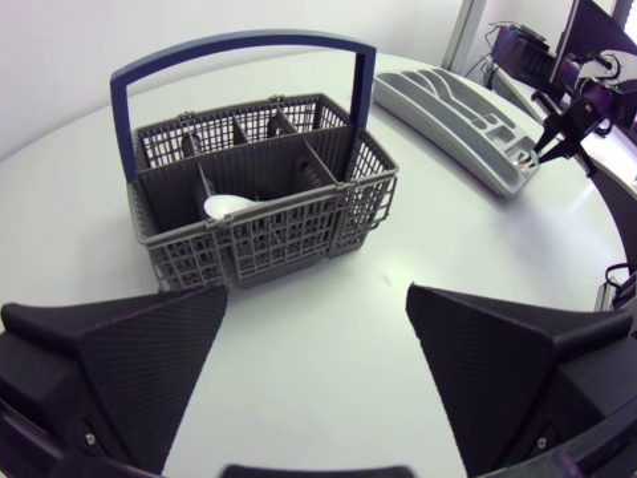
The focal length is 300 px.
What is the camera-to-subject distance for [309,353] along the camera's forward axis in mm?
264

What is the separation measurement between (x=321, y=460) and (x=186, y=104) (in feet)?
1.906

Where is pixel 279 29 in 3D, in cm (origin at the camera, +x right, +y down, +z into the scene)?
(-2.9, -15.1, 17.9)

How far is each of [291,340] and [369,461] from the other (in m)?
0.137

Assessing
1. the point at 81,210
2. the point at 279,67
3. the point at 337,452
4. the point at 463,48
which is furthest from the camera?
the point at 463,48

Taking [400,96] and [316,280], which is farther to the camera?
[400,96]

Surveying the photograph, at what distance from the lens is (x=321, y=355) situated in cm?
26.5

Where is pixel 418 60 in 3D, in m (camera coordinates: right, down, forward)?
(0.431, -0.751, 1.065)

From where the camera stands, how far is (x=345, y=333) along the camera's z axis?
0.919 ft

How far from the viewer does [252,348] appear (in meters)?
0.260

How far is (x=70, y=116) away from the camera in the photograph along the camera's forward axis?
1.418ft

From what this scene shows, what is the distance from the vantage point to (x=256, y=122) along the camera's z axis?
31.0 centimetres

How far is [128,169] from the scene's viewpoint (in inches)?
7.58

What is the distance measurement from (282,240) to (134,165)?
134 mm

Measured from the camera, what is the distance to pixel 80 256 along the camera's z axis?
10.92 inches

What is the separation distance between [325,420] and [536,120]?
1.092 meters

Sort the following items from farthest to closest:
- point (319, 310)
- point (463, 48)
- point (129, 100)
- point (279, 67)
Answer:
point (463, 48) > point (279, 67) > point (129, 100) > point (319, 310)

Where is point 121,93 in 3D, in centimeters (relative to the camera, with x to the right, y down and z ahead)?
(-12.9, -9.2, 14.8)

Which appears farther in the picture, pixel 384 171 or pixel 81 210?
pixel 81 210

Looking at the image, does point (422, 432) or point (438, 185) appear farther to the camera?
point (438, 185)

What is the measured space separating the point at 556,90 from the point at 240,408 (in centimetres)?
164.2

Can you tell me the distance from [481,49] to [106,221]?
5.505 ft

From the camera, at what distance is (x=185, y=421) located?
208 millimetres
